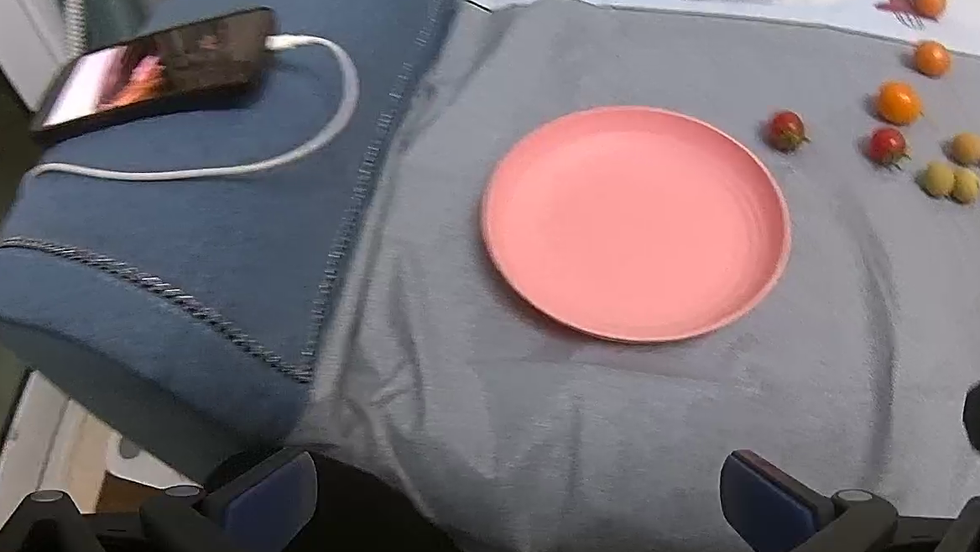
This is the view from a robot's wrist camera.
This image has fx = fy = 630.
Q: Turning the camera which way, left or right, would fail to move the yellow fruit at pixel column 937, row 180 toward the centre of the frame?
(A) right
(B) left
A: (B) left
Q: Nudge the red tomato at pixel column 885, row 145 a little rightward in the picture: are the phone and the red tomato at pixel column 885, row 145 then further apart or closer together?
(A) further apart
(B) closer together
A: (A) further apart
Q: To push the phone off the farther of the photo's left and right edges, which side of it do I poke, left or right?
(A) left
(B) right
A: (A) left
